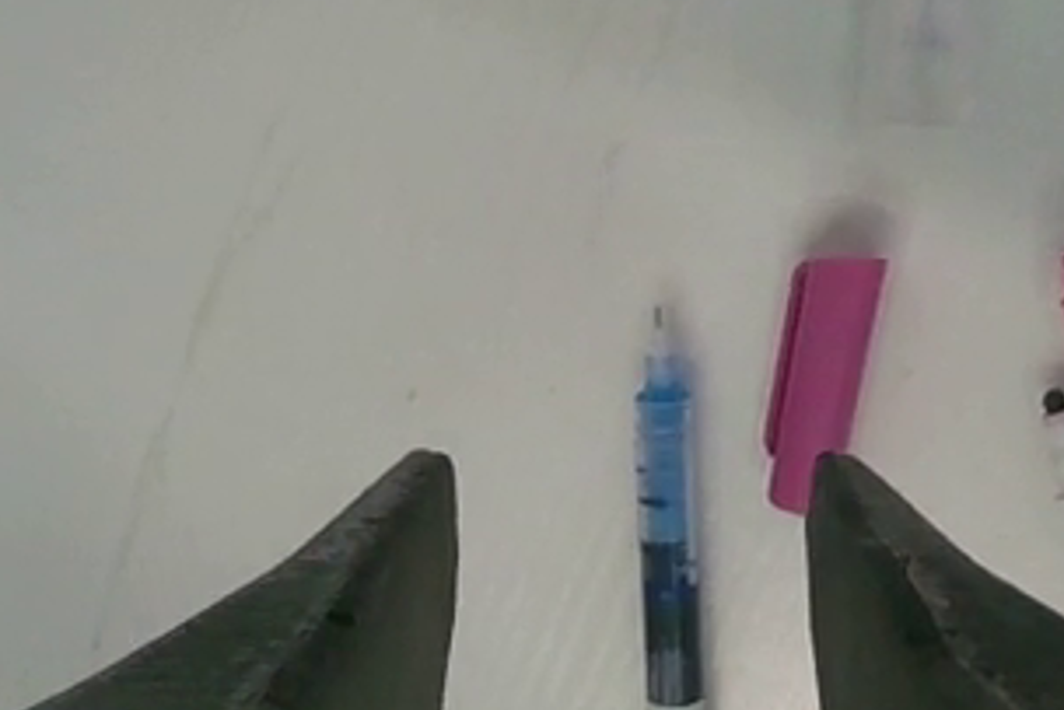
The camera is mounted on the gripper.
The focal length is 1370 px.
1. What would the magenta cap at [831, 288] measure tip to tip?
4.1 cm
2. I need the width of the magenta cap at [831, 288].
1.3 cm
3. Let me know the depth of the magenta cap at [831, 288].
20.8 cm
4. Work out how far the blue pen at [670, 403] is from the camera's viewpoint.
22.2 cm
